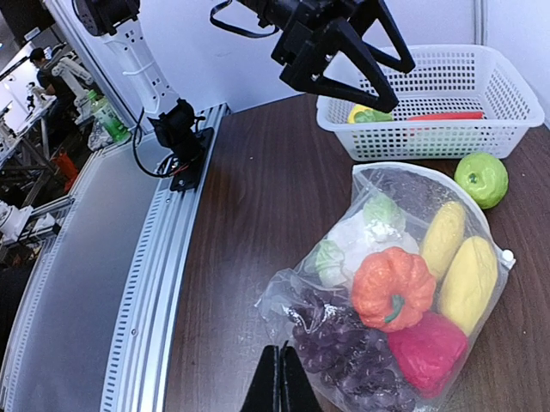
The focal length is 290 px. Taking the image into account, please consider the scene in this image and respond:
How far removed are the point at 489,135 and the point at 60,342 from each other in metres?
0.83

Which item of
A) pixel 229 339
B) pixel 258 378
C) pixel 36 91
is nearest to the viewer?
pixel 258 378

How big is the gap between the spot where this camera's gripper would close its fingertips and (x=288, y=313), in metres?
0.19

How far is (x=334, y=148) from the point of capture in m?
0.52

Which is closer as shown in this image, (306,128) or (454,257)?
(454,257)

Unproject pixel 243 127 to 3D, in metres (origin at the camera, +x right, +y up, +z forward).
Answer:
(-0.083, 0.179, 0.662)

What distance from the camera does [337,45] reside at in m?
0.17

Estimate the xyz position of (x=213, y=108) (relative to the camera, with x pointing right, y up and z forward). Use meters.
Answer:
(-0.186, 0.271, 0.784)

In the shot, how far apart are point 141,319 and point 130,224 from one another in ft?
0.79

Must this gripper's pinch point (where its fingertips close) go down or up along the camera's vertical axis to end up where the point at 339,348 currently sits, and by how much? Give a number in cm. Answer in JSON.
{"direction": "down", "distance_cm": 8.1}

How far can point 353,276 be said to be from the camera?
0.28 meters

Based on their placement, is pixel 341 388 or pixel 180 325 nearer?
pixel 341 388

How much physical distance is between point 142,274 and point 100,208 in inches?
12.51

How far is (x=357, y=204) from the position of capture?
328 millimetres

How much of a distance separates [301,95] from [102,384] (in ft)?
2.39

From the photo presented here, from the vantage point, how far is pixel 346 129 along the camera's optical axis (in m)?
0.38

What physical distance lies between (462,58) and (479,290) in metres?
0.46

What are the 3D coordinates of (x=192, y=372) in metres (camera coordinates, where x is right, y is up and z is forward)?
(-0.117, -0.227, 0.335)

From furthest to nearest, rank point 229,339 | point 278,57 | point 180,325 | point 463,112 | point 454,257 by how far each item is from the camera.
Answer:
point 463,112 > point 180,325 > point 229,339 > point 454,257 > point 278,57

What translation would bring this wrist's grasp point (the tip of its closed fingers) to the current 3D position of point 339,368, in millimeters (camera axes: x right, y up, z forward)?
(55, -102, 152)

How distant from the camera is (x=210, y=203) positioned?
0.53 m

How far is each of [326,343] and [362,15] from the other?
12.28 inches

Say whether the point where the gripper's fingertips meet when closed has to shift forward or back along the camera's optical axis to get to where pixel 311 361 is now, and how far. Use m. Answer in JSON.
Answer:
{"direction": "forward", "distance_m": 0.161}

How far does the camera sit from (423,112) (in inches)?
19.74

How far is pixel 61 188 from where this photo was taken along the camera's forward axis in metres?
3.00

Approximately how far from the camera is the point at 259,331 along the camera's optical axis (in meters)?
0.35

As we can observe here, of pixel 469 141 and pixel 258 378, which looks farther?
pixel 469 141
